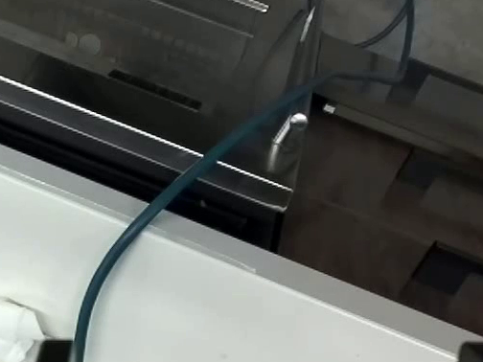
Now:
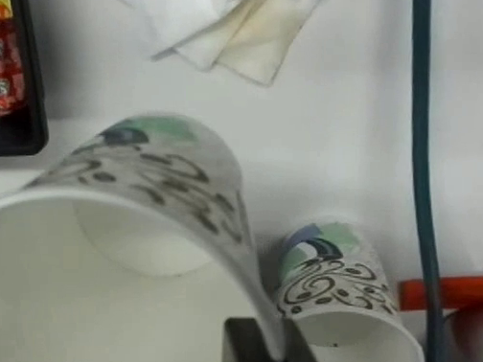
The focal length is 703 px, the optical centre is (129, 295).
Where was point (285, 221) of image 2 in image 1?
out of view
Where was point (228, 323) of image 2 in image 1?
moved
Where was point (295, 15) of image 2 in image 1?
out of view
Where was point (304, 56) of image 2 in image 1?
out of view
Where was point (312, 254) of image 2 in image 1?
out of view
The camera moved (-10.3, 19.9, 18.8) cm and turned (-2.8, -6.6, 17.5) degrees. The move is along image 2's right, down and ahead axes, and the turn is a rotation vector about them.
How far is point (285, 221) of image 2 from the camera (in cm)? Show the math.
Same point in image 1: out of view, so can't triangulate
Depth ≈ 45.4 cm
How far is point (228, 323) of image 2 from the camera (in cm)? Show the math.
Same point in image 1: it moved, so can't triangulate
Depth ≈ 16.2 cm
